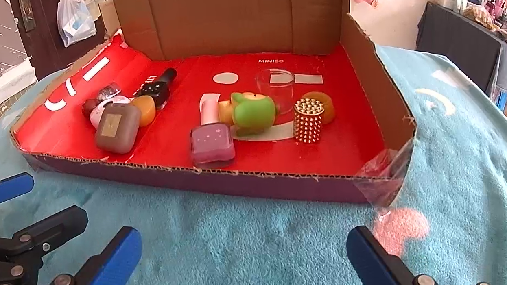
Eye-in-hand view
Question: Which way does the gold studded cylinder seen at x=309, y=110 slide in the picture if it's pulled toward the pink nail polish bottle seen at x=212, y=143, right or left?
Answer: left

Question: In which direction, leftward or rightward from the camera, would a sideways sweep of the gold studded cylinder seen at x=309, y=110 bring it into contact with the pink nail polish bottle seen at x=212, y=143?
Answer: leftward

